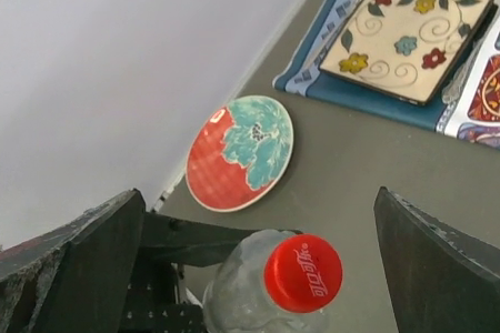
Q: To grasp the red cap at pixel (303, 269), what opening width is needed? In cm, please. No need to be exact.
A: 3 cm
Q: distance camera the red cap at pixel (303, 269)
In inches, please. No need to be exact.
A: 7 in
